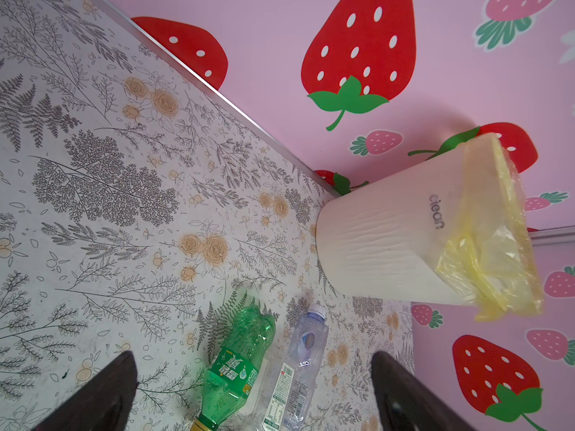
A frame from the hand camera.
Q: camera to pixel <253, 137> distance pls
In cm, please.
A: Close to 47.1 centimetres.
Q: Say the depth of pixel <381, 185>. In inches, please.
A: The camera is 19.3 inches from pixel <381, 185>.
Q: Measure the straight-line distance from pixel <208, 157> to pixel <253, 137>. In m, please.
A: About 0.116 metres, straight-line.
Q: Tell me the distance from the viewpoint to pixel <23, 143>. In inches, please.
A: I'd say 8.8 inches.
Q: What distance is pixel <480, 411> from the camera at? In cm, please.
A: I'd estimate 68.4 centimetres.
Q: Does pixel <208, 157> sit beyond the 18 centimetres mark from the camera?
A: Yep
